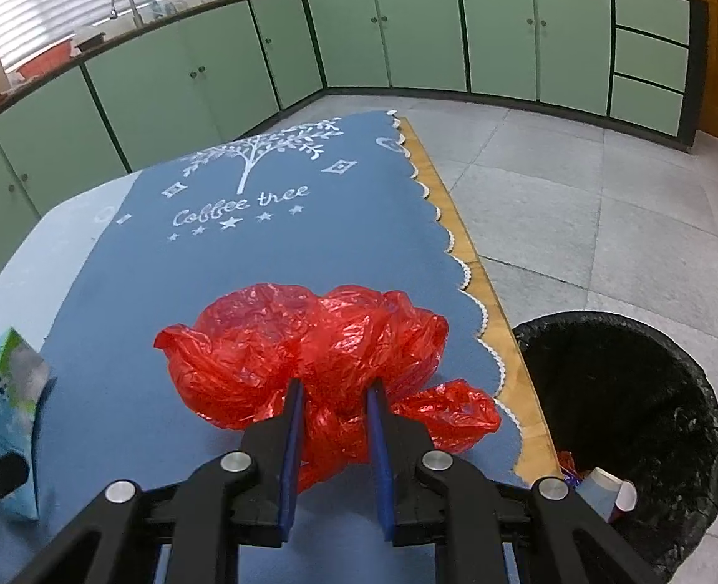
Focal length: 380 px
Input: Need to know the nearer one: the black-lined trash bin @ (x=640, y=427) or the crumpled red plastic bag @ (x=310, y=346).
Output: The crumpled red plastic bag is nearer the lens.
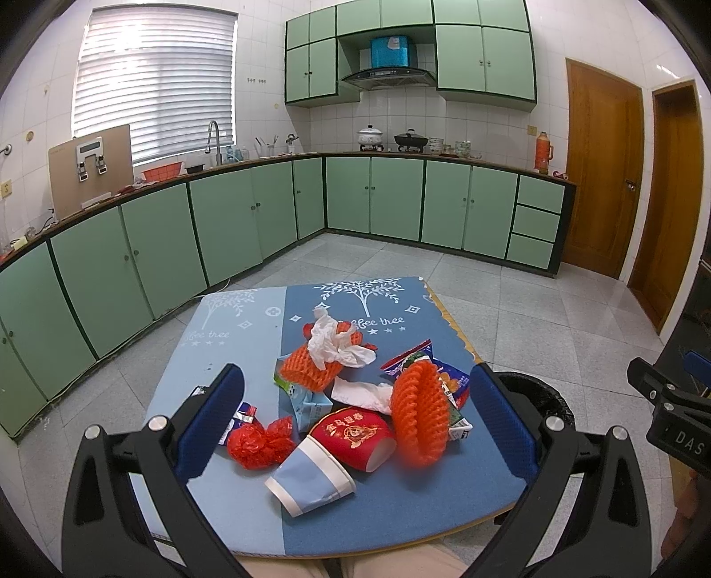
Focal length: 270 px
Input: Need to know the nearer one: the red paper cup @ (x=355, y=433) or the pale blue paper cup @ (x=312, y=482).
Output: The pale blue paper cup is nearer the lens.
